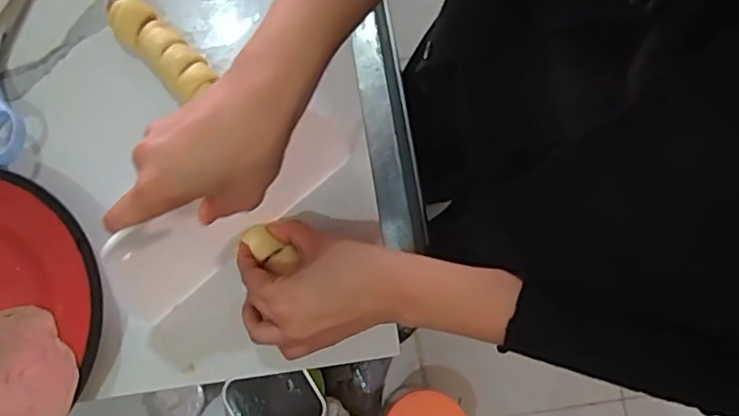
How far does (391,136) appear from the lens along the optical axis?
0.677 m

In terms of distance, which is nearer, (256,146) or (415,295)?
(256,146)

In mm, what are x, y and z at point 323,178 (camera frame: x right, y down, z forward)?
(-37, -22, 450)

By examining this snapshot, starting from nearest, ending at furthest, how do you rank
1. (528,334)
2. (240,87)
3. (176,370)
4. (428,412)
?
(240,87), (528,334), (176,370), (428,412)

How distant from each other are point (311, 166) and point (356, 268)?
4.13 inches

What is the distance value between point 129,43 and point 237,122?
0.674 ft

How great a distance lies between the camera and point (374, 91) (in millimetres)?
693

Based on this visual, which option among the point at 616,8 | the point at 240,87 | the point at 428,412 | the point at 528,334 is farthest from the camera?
the point at 428,412

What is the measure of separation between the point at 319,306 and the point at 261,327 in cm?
5.2

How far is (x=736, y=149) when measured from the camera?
22.4cm

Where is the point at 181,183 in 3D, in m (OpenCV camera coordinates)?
(-0.098, -0.013, 0.300)

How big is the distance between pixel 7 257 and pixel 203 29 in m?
0.229

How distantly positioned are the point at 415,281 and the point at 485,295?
0.044 m

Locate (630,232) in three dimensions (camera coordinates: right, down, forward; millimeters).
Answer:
(127, 12, 300)

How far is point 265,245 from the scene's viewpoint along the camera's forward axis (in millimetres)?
413

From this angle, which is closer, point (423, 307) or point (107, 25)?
point (423, 307)

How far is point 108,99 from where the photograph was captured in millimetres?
463

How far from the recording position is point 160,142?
0.302 metres

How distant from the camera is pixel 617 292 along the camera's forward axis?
32.0 cm

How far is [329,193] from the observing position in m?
0.450

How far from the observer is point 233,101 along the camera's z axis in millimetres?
292

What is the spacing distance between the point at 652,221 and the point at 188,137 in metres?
0.228

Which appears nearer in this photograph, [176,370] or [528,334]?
[528,334]
